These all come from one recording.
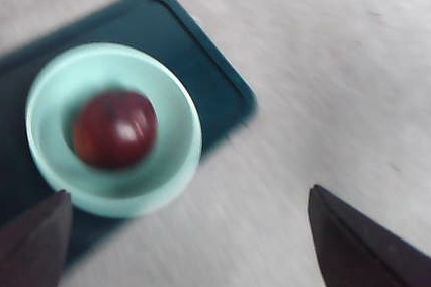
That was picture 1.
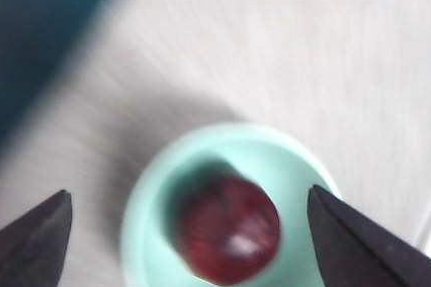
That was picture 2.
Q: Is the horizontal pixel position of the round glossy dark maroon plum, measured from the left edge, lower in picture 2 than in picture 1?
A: no
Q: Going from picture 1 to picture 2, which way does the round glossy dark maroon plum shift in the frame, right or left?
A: right
